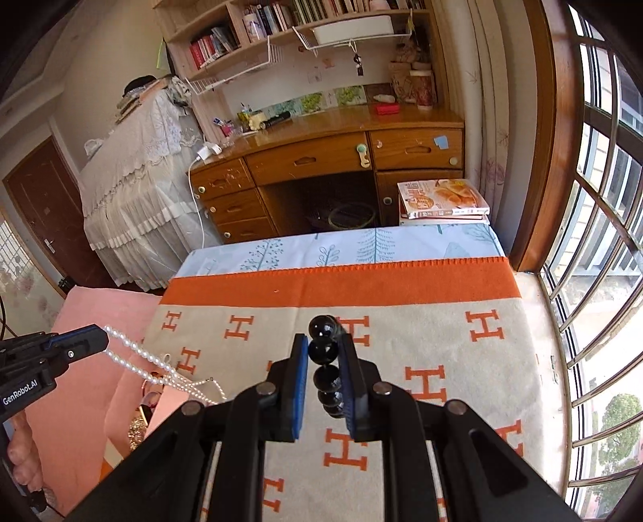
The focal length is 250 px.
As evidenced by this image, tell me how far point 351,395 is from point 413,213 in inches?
23.26

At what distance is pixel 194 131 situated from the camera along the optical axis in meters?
1.02

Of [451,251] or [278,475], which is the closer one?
[278,475]

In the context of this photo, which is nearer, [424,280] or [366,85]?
[424,280]

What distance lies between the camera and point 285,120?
113.1 cm

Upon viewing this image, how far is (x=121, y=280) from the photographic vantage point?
177.9cm

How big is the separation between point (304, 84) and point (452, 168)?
890 mm

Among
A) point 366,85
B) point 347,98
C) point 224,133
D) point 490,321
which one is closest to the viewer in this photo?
point 490,321

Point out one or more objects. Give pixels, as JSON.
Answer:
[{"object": "pearl necklace", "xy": [161, 363]}]

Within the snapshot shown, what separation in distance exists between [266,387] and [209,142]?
123.1 cm

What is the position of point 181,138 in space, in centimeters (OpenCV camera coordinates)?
(-72.4, -70.9, 96.5)

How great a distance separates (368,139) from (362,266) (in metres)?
0.58

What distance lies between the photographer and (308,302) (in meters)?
0.36

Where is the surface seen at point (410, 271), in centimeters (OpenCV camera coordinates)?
(12.8, -0.8, 34.4)

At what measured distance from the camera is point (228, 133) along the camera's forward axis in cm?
113.1

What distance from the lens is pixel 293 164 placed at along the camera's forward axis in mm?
867

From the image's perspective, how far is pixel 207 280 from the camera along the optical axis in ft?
1.51

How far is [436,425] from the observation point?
0.06 m
